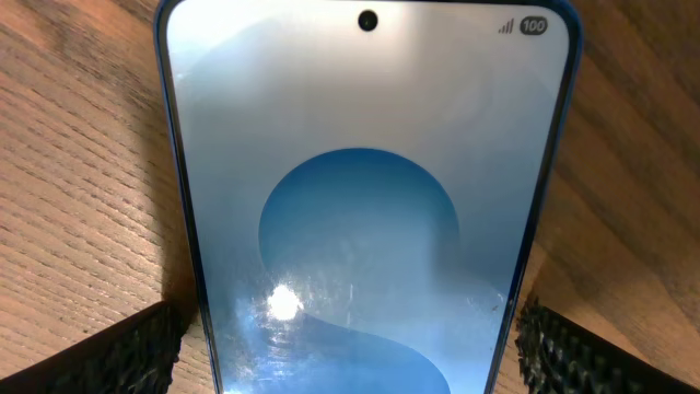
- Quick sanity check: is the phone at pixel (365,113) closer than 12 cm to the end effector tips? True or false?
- true
